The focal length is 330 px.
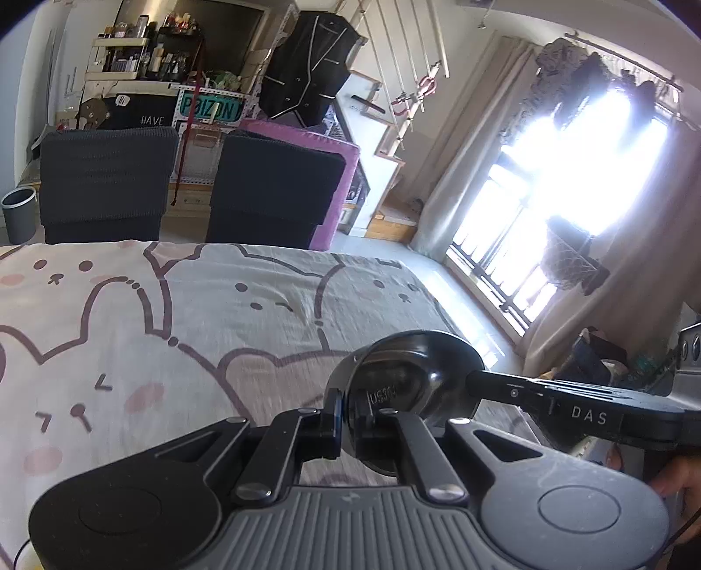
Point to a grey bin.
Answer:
(18, 215)

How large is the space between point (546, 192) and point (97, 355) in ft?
9.12

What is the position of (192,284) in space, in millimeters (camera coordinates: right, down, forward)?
(-231, -53, 441)

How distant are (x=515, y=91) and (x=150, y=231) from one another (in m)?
2.78

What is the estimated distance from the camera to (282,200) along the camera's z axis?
964mm

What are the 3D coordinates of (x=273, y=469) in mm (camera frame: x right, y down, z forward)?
(-17, 33, 67)

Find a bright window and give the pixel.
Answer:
[570,176]

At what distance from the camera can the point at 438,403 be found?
0.21 meters

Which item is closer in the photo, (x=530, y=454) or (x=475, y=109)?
(x=530, y=454)

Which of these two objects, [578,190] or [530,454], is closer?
[530,454]

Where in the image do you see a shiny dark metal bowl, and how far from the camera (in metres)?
(412, 377), 0.214 metres

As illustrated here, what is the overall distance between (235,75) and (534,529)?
2187 millimetres

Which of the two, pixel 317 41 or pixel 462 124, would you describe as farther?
pixel 462 124

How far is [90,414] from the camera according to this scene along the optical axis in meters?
0.25

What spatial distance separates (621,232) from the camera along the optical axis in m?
1.37

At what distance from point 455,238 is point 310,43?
2.13 meters

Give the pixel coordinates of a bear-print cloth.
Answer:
(197,316)

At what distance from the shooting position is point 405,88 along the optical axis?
176.6 cm

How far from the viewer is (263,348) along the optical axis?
0.42 m

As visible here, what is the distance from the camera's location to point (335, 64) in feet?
4.68

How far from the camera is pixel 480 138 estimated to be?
7.553ft
